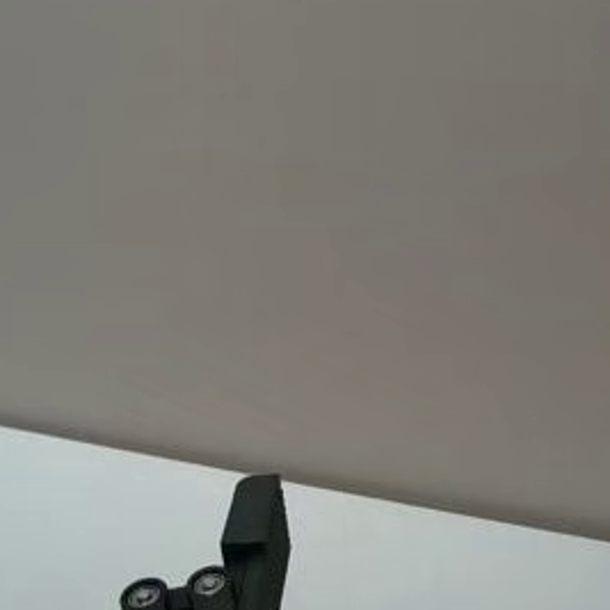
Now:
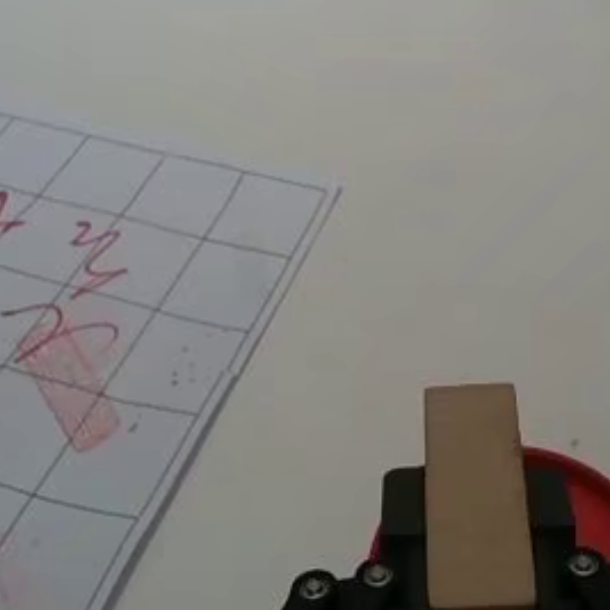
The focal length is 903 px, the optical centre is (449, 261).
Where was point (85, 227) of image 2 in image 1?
out of view
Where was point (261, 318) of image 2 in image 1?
out of view
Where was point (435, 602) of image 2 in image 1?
out of view
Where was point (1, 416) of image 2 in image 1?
out of view
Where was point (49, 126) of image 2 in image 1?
out of view
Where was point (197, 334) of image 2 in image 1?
out of view
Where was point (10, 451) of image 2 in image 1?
out of view
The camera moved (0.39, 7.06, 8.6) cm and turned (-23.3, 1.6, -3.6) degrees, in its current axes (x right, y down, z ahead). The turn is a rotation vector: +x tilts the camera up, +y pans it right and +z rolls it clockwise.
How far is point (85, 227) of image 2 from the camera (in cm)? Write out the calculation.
Match in image 1: out of view, so can't triangulate
Depth: about 25.5 cm
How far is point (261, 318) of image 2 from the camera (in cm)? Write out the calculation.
Match in image 1: out of view, so can't triangulate
Depth: about 23.9 cm
